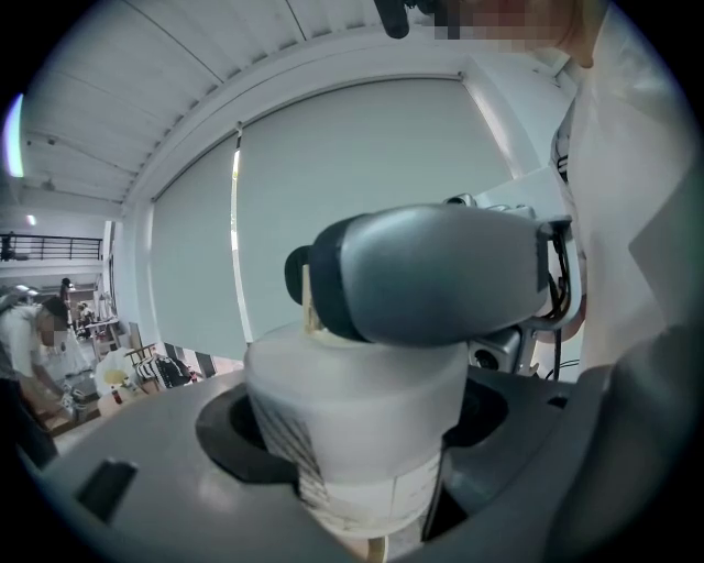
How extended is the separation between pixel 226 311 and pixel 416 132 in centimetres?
170.6

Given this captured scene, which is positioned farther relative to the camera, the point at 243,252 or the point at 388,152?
the point at 243,252

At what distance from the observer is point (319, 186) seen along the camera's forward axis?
2.872 ft

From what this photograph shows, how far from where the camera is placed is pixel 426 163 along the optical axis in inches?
29.99

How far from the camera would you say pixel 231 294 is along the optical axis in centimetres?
99.2

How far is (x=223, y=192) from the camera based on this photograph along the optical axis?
984mm

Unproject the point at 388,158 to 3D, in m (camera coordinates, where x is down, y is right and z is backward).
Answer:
(-0.673, 0.196, -0.797)

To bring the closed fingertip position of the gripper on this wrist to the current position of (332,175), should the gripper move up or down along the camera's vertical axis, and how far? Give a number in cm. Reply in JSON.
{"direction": "up", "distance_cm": 65.1}

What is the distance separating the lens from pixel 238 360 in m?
1.002

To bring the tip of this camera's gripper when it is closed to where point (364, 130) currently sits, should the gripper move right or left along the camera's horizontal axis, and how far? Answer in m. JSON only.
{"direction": "right", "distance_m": 0.059}

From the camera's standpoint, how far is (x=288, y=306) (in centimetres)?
94.3

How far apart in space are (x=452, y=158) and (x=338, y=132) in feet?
2.310

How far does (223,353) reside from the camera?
1.023 m

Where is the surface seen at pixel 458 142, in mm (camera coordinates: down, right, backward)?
(-806, 613, -712)

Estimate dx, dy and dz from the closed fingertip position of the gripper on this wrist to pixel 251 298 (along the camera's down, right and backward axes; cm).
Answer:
(7.2, -67.6, -87.1)

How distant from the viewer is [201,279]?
1.042 m

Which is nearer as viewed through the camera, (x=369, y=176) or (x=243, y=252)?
(x=369, y=176)

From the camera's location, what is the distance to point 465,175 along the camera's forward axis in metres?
0.727

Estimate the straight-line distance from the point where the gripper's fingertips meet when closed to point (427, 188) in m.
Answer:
0.933

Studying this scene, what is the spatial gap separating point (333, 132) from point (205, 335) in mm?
1785

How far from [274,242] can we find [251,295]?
380 millimetres

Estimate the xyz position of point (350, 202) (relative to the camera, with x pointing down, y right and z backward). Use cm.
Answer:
(-41.4, -1.8, -85.0)

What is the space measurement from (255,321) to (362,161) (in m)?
1.189

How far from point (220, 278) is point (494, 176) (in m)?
1.886

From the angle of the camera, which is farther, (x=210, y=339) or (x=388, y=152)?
(x=210, y=339)
